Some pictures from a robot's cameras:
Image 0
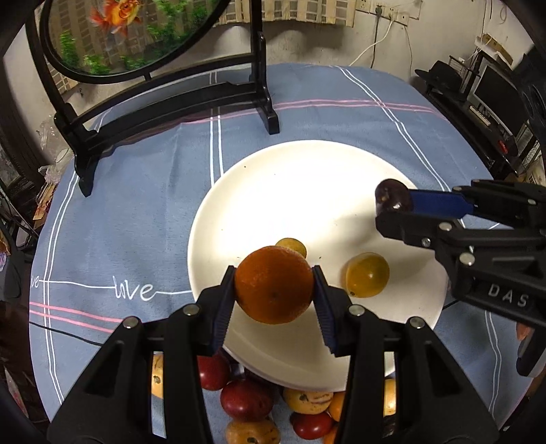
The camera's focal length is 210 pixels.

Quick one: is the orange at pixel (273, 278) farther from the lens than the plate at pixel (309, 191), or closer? closer
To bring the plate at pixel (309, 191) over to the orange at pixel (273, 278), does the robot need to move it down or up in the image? down
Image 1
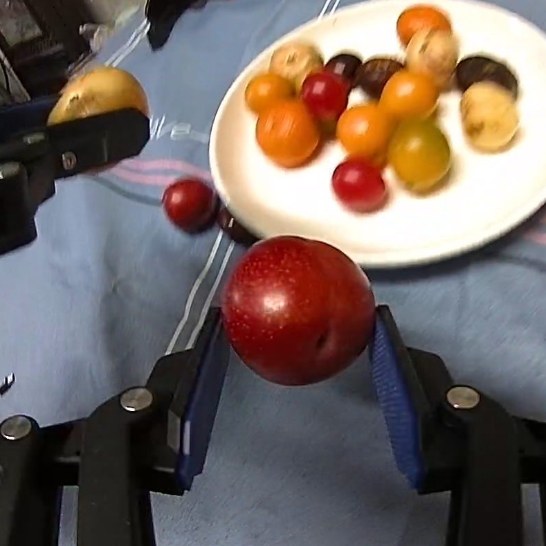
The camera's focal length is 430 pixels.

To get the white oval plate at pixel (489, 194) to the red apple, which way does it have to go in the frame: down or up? down
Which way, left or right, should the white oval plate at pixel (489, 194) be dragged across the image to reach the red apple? left
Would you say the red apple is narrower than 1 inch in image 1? no
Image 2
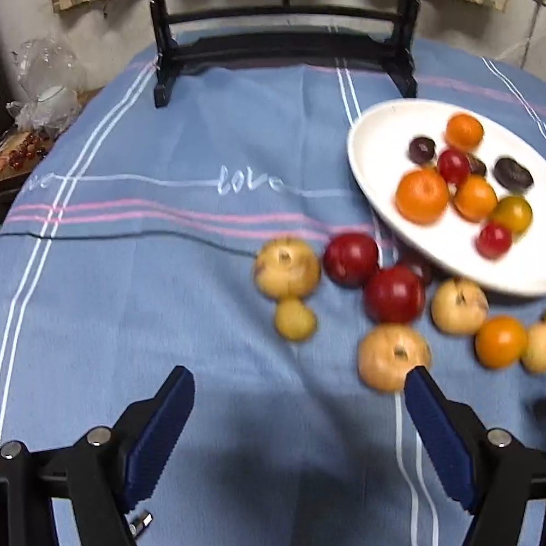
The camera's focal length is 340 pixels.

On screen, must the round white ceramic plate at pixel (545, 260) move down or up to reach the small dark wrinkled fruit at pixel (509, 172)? up
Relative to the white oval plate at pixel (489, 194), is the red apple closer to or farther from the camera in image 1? closer
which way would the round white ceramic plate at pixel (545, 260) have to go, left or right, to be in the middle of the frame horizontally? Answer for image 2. left
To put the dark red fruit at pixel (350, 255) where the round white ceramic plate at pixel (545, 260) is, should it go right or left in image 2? right
